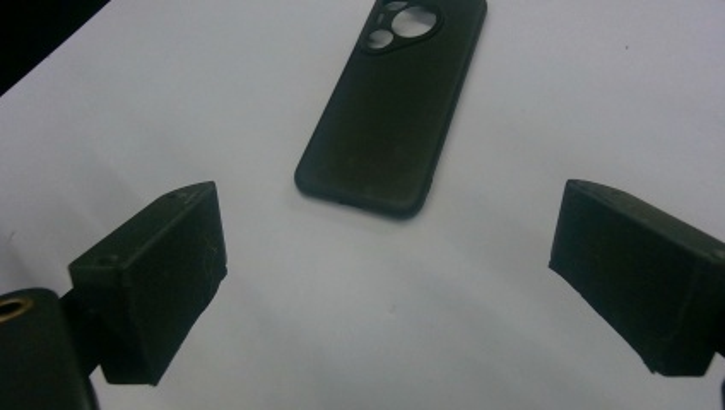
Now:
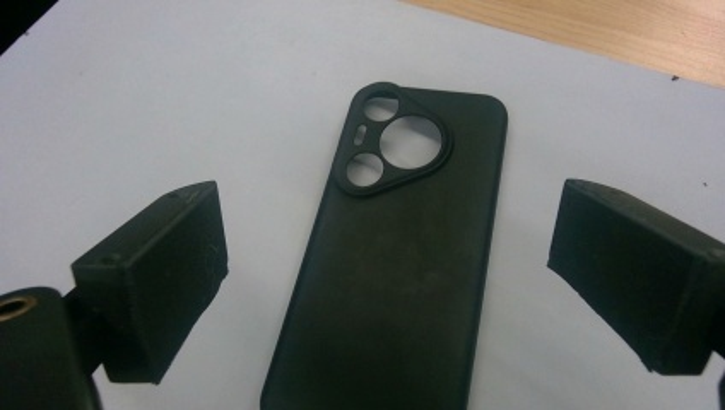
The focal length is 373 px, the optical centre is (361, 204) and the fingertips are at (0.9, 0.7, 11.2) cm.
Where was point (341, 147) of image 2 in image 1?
[366, 26]
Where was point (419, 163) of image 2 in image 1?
[418, 33]
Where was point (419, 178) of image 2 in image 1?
[417, 42]
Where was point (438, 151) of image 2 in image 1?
[433, 28]
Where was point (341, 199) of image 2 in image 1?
[361, 57]
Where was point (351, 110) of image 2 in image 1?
[375, 5]
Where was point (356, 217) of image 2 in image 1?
[370, 67]
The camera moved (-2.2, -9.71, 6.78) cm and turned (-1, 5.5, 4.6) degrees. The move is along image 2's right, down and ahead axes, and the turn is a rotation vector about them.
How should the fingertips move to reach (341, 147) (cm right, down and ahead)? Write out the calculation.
In image 1: (366, 26)
Lens distortion: small
Corrected for the turn = (366, 26) rotated by (1, -5.5, -4.6) degrees = (315, 19)
Shift in y = 19 − 147 = -128 px
Pixels from centre = 19 − 204 = -185 px
Depth = (focal length × move down − pixels from centre × move ahead) / shift = (373 × (-9.71) − (-185) × 6.78) / (-128) = (-3621.83 − (-1254.3)) / (-128) = -2367.53 / (-128) = 18.5 cm
Right of the camera = (x − centre x) × depth / focal length = (341 − 361) × 18.5 / 373 = -1.0 cm
Down from the camera = (y − centre y) × depth / focal length = (147 − 204) × 18.5 / 373 = -2.8 cm
From the fingertips = (right, down, depth) − fingertips = (-1.0, -2.8, 18.5) − (0.9, 0.7, 11.2) = (-1.9, -3.5, 7.3) cm
If I closed now, would that point be between the fingertips? no
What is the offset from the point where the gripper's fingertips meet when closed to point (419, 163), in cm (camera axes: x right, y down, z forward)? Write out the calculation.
In image 1: (418, 33)
Lens distortion: small
Corrected for the turn = (418, 33) rotated by (1, -5.5, -4.6) degrees = (368, 24)
Shift in y = 24 − 163 = -139 px
Pixels from centre = 24 − 204 = -180 px
Depth = (focal length × move down − pixels from centre × move ahead) / shift = (373 × (-9.71) − (-180) × 6.78) / (-139) = (-3621.83 − (-1220.4)) / (-139) = -2401.43 / (-139) = 17.3 cm
Right of the camera = (x − centre x) × depth / focal length = (419 − 361) × 17.3 / 373 = 2.7 cm
Down from the camera = (y − centre y) × depth / focal length = (163 − 204) × 17.3 / 373 = -1.9 cm
From the fingertips = (right, down, depth) − fingertips = (2.7, -1.9, 17.3) − (0.9, 0.7, 11.2) = (1.8, -2.6, 6.1) cm
If I closed now, would that point be between the fingertips? no
